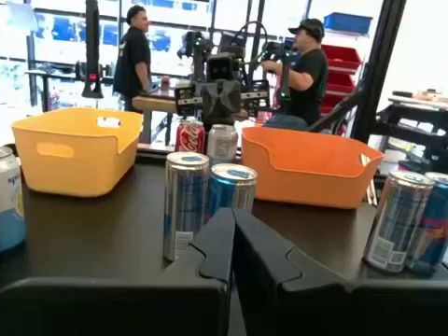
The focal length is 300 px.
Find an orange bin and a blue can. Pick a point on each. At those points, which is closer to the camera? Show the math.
Orange bin: at (306, 163), depth ≈ 72.5 cm
Blue can: at (430, 242), depth ≈ 39.1 cm
Comparison: 39.1 < 72.5
Closer to the camera: blue can
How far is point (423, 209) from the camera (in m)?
0.39
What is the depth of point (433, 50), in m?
3.08
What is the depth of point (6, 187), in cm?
34.8
